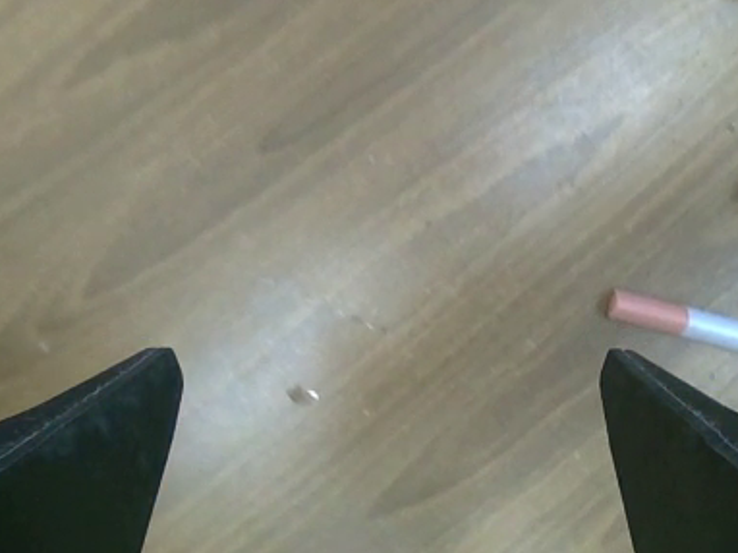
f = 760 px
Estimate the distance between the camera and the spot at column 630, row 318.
30.1 centimeters

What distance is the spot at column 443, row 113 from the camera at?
31.6 centimeters

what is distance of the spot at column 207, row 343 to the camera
31.9 centimeters

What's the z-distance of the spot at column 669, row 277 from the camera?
30.8 centimeters

